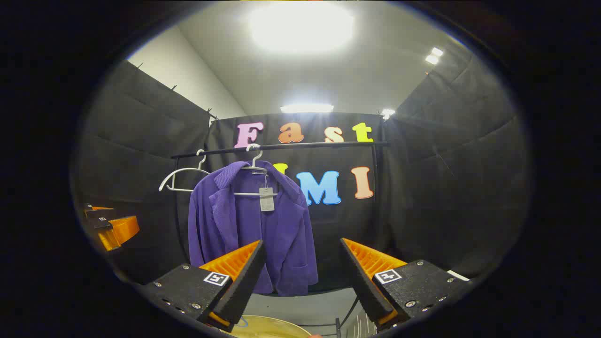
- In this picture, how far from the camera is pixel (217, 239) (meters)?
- around 0.358 meters
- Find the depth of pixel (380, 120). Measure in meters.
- around 1.258 meters
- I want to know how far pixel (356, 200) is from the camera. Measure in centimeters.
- around 114.2 centimeters
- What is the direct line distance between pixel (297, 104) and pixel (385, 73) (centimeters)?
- around 191.5 centimeters
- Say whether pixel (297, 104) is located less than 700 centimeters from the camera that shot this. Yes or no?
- yes
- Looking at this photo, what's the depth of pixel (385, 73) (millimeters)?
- around 1655 millimeters
